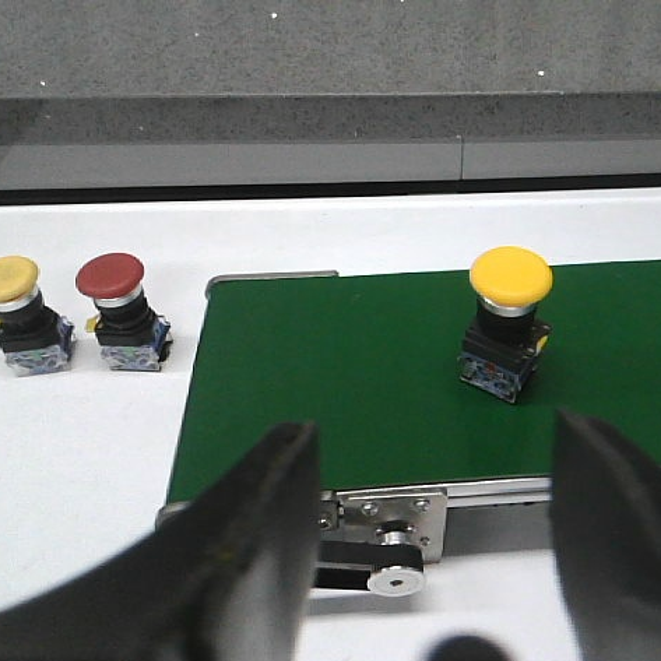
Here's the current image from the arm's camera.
- 21 mm wide hole, the yellow button near [510, 275] pass or not
- Nope.
- Estimate, in the real 3D scene, the distance from the yellow button near [510, 275] to the red button near [111, 275].
- 249 mm.
- Can you estimate how wide the red button near [111, 275] actually is?
- 38 mm.
